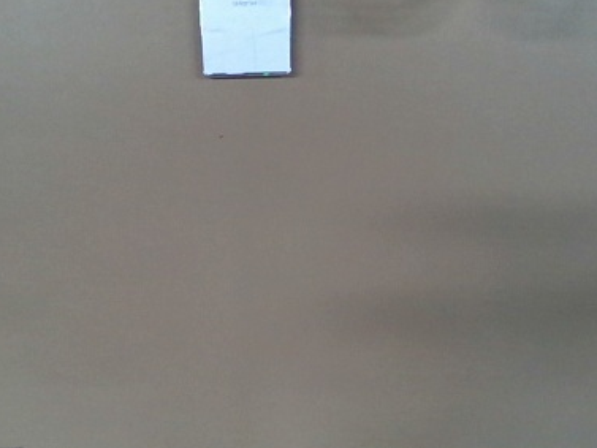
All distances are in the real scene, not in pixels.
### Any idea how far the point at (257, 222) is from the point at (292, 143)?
around 8 centimetres

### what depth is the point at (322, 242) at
around 58 centimetres

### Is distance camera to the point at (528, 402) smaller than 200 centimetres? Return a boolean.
true

